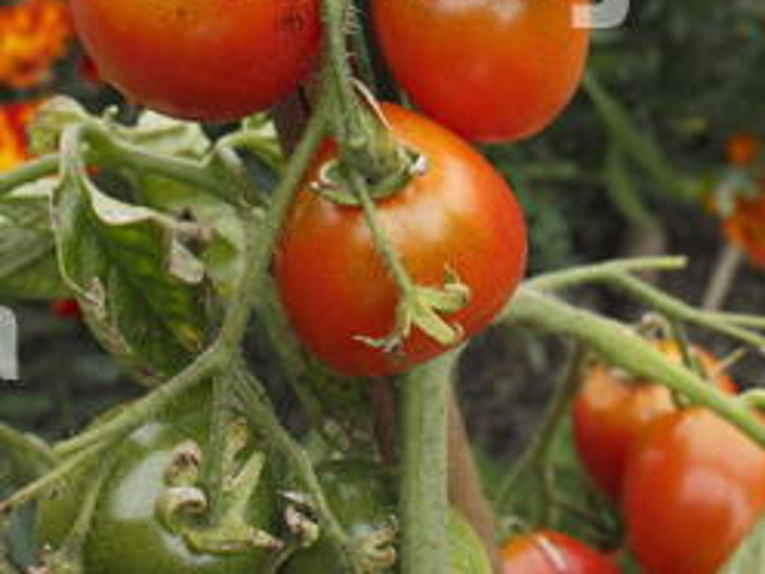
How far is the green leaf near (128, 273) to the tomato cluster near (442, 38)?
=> Approx. 97 millimetres.
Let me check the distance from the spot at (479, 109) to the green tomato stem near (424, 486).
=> Approx. 86 millimetres.
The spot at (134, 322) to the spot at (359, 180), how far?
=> Approx. 90 millimetres.
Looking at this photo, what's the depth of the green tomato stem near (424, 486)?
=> Approx. 552 millimetres.
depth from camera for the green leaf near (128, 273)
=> Approx. 560 millimetres.
